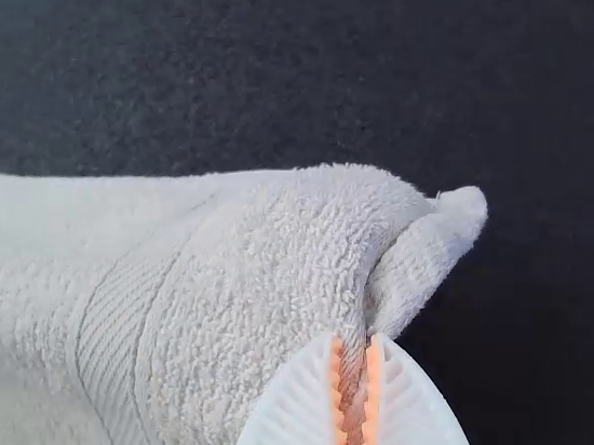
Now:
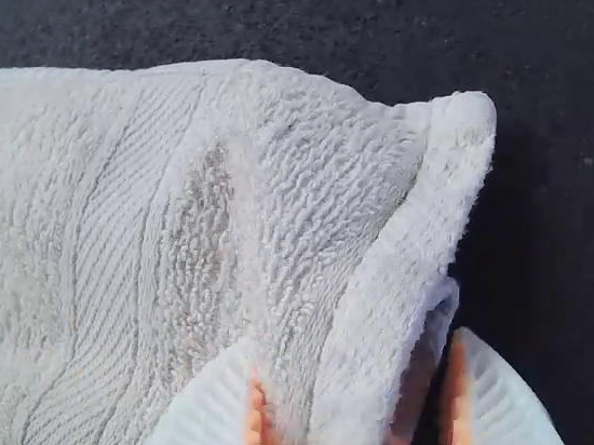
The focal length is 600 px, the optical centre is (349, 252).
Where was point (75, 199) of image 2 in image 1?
out of view
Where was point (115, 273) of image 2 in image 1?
out of view
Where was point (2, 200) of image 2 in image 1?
out of view
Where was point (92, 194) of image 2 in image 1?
out of view
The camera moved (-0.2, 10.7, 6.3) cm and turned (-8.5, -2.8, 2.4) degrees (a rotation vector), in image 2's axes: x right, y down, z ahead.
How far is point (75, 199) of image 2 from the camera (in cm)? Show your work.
Same point in image 1: out of view, so can't triangulate
Depth by eye ≈ 13.8 cm
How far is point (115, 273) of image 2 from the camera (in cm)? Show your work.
Same point in image 1: out of view, so can't triangulate
Depth by eye ≈ 13.2 cm
